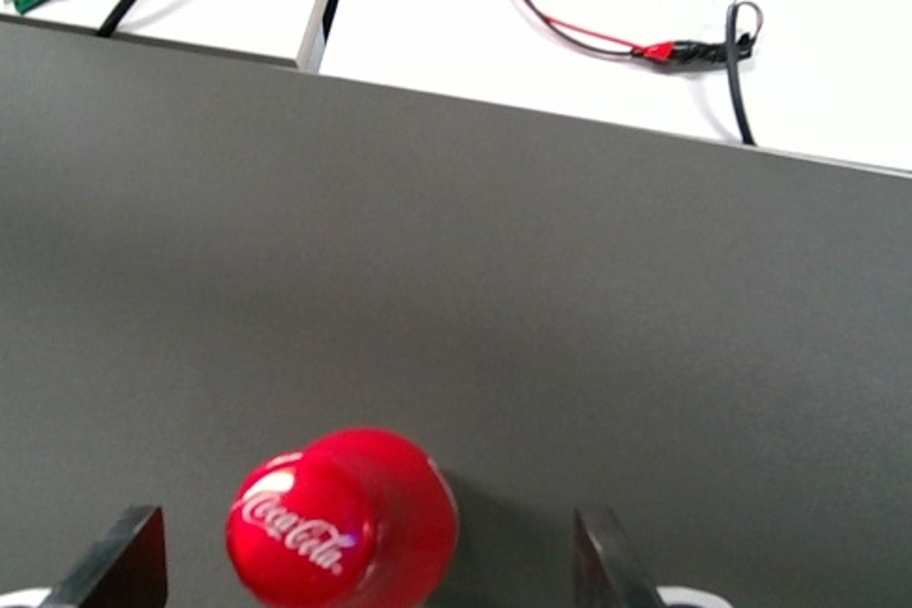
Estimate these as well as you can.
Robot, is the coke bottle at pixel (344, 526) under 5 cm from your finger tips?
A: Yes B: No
A
